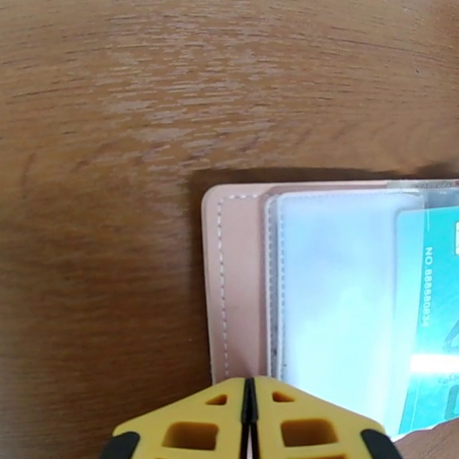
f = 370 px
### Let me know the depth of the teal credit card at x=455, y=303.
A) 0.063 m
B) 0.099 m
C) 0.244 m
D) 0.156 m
B) 0.099 m

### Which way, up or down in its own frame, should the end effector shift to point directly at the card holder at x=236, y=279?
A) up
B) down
A) up

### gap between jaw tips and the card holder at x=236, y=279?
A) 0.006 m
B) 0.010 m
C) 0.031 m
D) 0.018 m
C) 0.031 m

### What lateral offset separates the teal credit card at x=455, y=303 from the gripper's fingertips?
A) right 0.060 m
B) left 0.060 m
A) right 0.060 m

